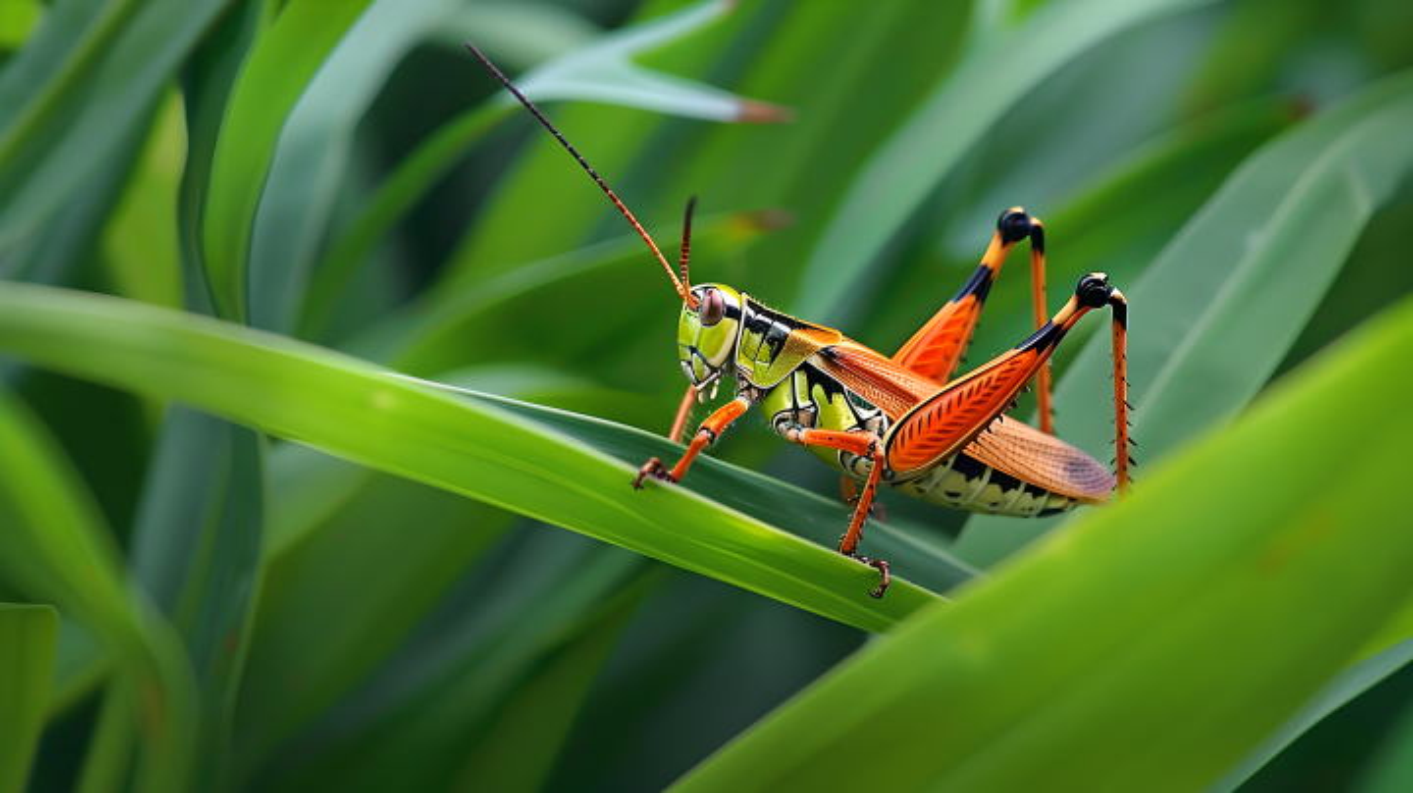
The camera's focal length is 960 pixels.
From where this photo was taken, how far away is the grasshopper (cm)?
Its depth is about 9.5 centimeters.
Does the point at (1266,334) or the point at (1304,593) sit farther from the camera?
Looks like the point at (1266,334).
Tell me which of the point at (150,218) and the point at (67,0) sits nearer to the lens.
The point at (67,0) is closer to the camera.
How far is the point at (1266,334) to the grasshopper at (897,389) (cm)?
Straight line: 3.3 centimeters.
